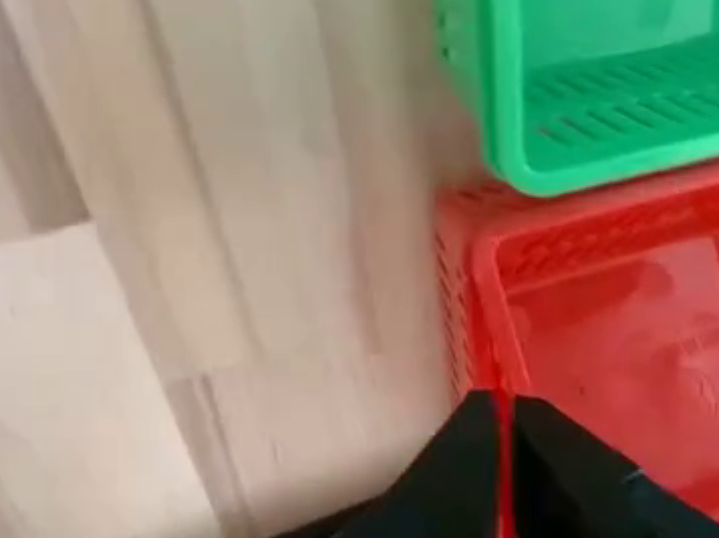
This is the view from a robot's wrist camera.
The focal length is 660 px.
Required end-effector translation to the green basket @ 655,53, in inches?
right by 2.0 inches / up by 2.2 inches / forward by 4.2 inches

